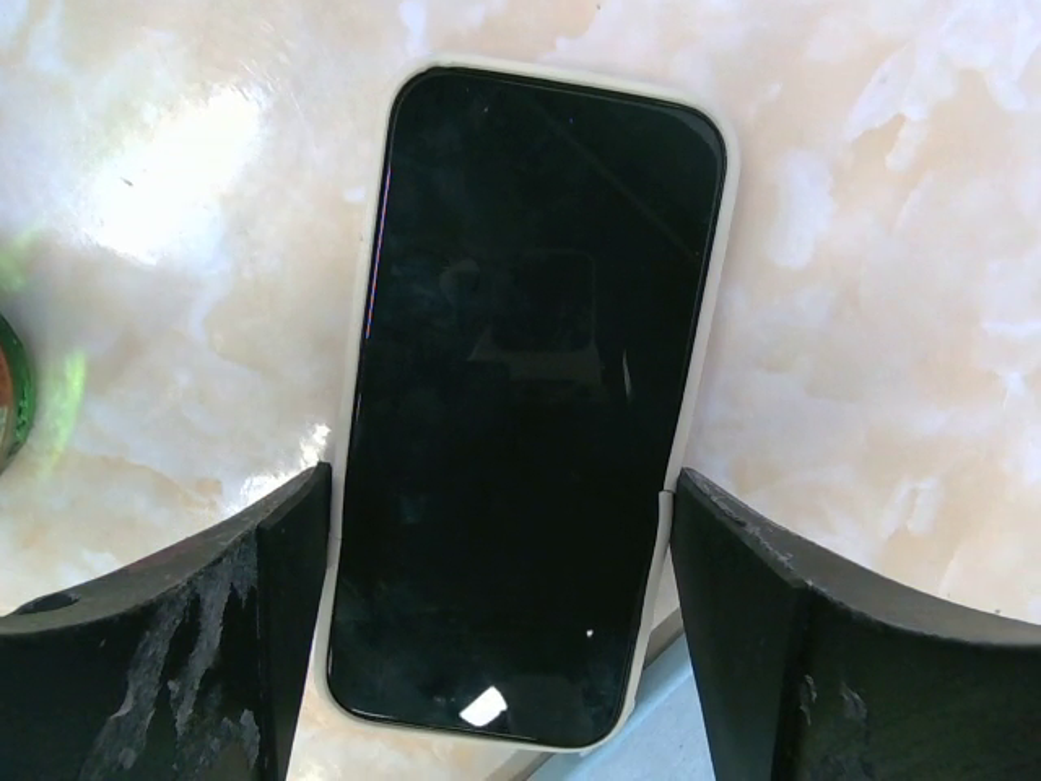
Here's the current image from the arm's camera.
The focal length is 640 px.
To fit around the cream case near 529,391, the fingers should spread 0.074 m.
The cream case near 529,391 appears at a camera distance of 0.138 m.
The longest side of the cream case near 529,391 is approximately 0.149 m.
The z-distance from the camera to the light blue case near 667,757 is 0.169 m.
